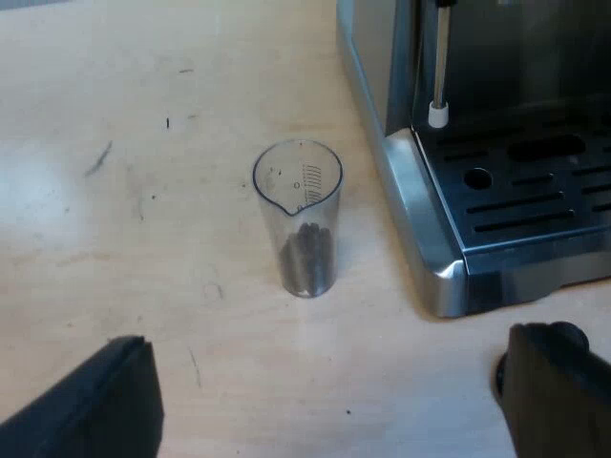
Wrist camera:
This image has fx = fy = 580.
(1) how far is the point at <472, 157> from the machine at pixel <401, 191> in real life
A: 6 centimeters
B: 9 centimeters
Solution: A
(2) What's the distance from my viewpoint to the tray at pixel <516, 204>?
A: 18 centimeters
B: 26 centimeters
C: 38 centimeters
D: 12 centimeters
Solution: C
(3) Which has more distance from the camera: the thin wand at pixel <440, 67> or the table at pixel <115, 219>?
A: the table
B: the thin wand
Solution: A
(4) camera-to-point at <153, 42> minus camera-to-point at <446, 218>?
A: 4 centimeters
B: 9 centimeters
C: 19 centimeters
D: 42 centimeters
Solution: C
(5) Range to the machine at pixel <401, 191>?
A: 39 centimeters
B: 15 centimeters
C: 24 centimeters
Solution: A
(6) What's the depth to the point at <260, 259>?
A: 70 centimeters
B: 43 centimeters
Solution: B
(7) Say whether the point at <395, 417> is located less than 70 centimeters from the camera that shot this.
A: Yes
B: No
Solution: A
